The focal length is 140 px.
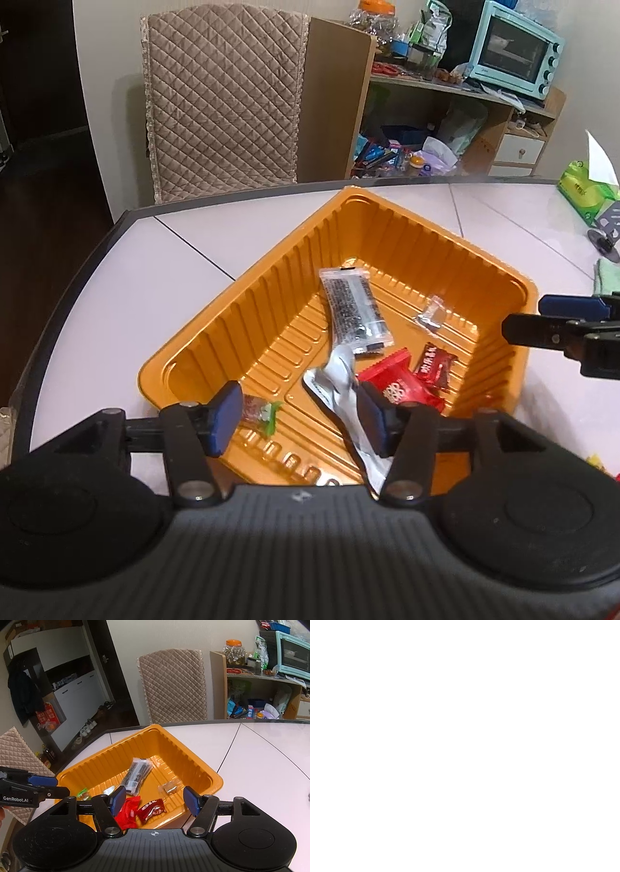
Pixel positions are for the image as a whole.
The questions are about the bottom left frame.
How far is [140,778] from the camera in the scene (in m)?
0.28

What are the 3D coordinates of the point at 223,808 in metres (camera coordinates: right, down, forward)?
(0.043, 0.034, 0.079)

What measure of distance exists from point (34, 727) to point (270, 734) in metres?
2.58

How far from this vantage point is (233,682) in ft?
3.06

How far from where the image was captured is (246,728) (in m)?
0.35

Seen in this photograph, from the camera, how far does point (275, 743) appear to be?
0.926ft

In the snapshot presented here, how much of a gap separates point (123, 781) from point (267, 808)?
285 millimetres

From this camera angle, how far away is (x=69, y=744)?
1.97 m

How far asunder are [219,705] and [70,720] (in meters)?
2.09

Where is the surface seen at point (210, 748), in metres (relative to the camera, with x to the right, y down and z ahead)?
(0.133, -0.015, 0.331)

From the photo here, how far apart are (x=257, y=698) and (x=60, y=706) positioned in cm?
242.3

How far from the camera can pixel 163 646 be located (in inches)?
34.79

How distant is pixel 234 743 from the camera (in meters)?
0.32

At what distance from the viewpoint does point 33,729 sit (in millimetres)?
1604

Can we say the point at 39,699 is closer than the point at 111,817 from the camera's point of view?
No

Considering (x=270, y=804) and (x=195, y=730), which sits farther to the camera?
(x=195, y=730)

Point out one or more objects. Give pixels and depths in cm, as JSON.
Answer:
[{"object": "dark-red snack pack", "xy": [152, 811], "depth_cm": 22.8}]
